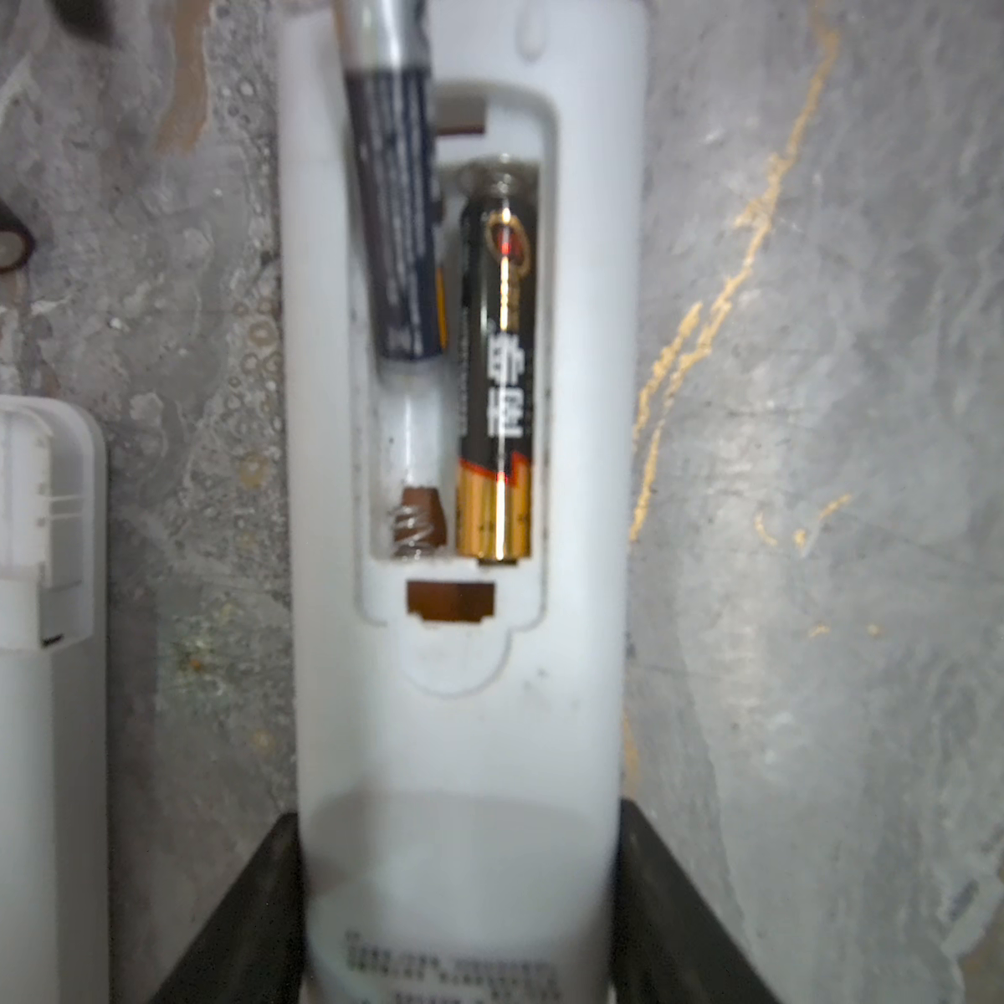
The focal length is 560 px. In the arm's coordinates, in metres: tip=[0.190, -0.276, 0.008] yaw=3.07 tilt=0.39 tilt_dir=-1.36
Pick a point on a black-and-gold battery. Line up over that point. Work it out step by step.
Black-and-gold battery: pixel (497, 374)
Spot straight below the gripper: (447, 844)
Gap right in the picture: about 0.008 m
Gap up in the picture: about 0.069 m
Picture right, in the arm's axes = (cos(yaw), sin(yaw)) = (cos(3.07), sin(3.07)) = (-0.997, 0.072)
Picture up, in the arm's axes = (-sin(yaw), cos(yaw)) = (-0.072, -0.997)
Move = gap right * picture right + gap up * picture up = 0.008 * (-0.997, 0.072) + 0.069 * (-0.072, -0.997) = (-0.013, -0.068) m
New position = tip + move = (0.190, -0.276) + (-0.013, -0.068) = (0.177, -0.344) m
Length of the move = sqrt((-0.013)^2 + (-0.068)^2) = 0.069 m
Lined up before moving (within 0.02 m)? 0.069 >= 0.02, so no
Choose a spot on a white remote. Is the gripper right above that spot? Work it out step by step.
White remote: pixel (459, 713)
Spot straight below the gripper: (447, 844)
Gap right in the picture: about 0.003 m
Gap up in the picture: about 0.027 m
Picture right, in the arm's axes = (cos(yaw), sin(yaw)) = (cos(3.07), sin(3.07)) = (-0.997, 0.072)
Picture up, in the arm's axes = (-sin(yaw), cos(yaw)) = (-0.072, -0.997)
Move = gap right * picture right + gap up * picture up = 0.003 * (-0.997, 0.072) + 0.027 * (-0.072, -0.997) = (-0.005, -0.027) m
New position = tip + move = (0.190, -0.276) + (-0.005, -0.027) = (0.185, -0.303) m
Length of the move = sqrt((-0.005)^2 + (-0.027)^2) = 0.027 m
Lined up (within 0.02 m)? 0.027 >= 0.02, so no
